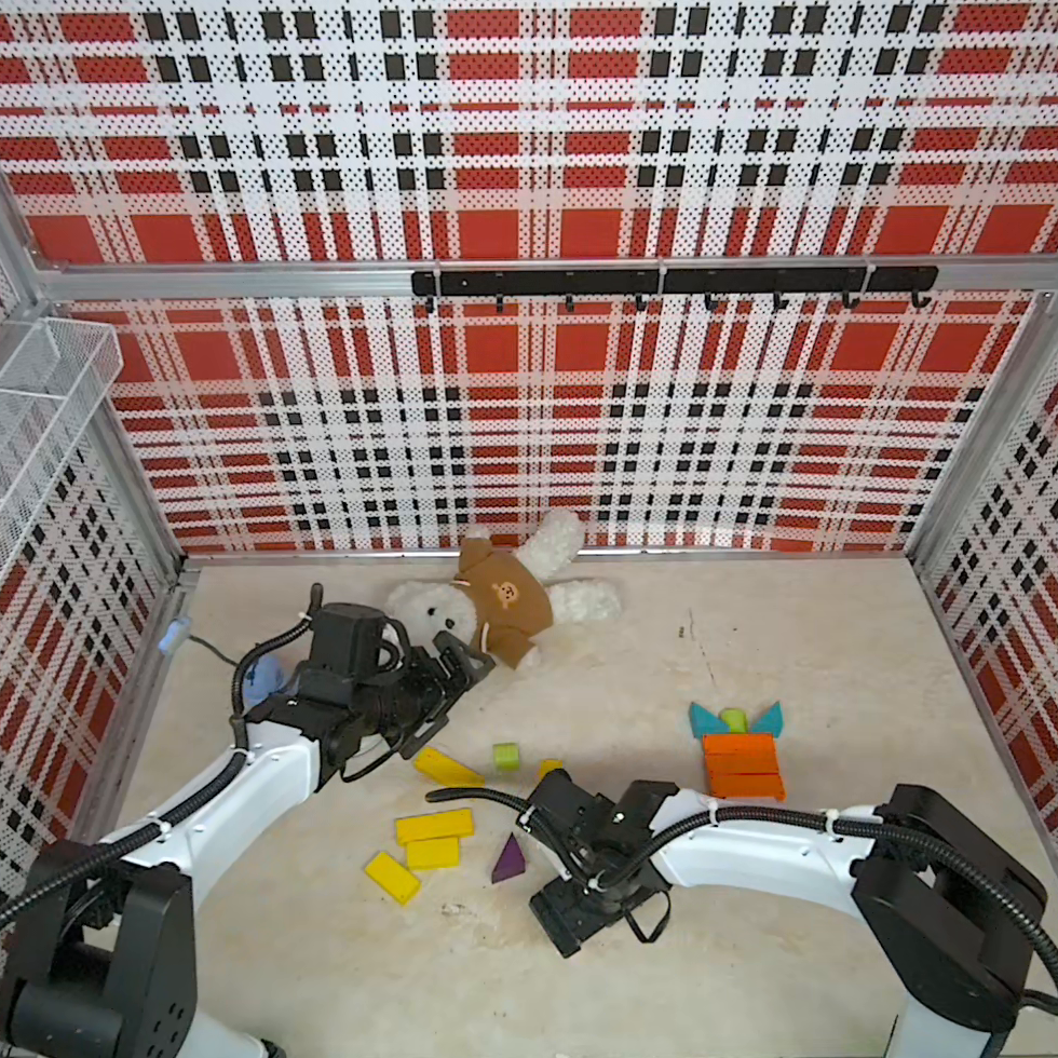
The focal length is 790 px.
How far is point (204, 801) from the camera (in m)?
0.517
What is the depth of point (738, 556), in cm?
130.2
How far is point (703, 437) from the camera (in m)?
1.136
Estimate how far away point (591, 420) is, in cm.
111.0
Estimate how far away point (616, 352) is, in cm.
101.6
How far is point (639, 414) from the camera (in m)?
1.098
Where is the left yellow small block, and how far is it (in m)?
(394, 878), 0.906 m
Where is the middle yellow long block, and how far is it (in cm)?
(445, 825), 95.0 cm
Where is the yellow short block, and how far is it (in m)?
(423, 854), 0.915 m
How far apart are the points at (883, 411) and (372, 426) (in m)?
0.706
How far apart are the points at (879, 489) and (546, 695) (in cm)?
60.2
